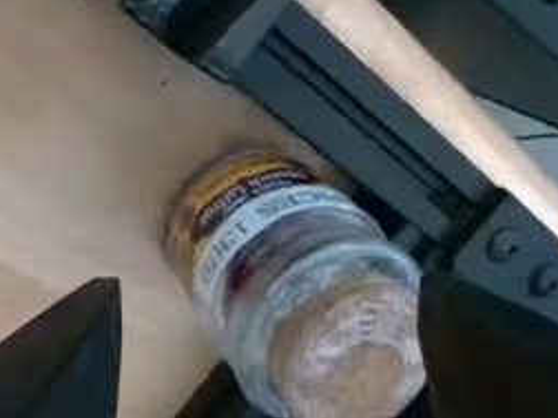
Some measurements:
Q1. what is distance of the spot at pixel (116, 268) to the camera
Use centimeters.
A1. Approx. 17.0 centimeters

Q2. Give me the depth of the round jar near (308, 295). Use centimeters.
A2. Approx. 13.0 centimeters

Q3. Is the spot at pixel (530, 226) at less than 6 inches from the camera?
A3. No

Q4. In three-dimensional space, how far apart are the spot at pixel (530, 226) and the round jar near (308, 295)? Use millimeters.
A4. Approx. 81 millimeters

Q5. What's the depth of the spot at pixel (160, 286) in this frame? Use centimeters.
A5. Approx. 17.7 centimeters

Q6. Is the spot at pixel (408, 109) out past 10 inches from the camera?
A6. No

